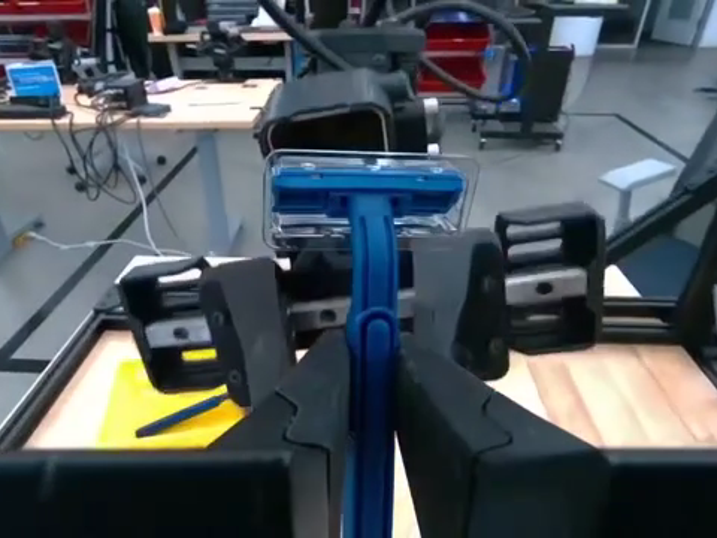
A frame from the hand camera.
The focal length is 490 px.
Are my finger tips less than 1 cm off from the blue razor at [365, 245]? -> nope
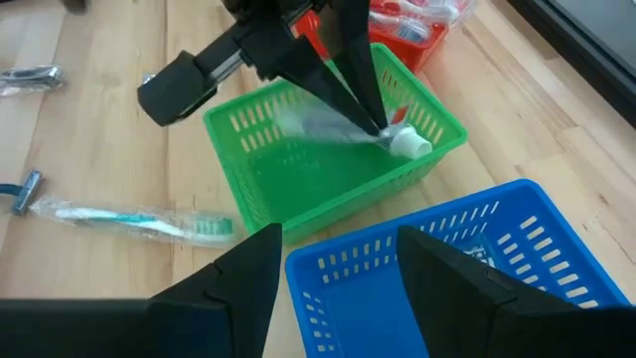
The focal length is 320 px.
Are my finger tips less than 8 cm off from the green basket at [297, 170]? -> nope
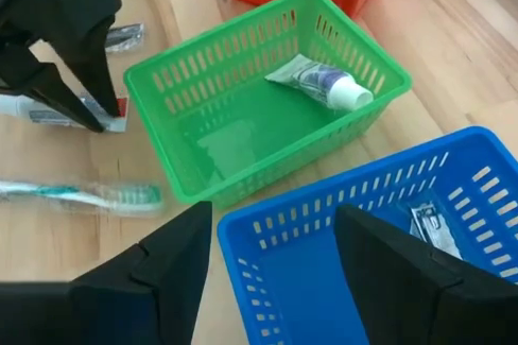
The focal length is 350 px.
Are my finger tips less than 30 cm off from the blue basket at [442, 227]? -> yep
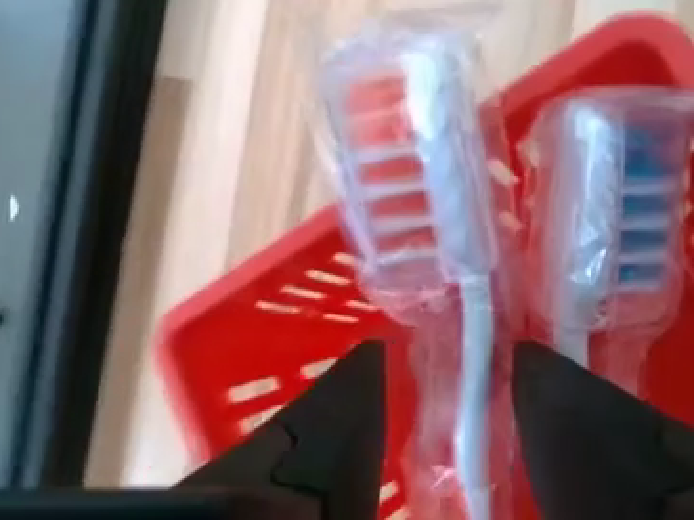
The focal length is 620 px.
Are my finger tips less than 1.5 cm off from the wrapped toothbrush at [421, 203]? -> nope
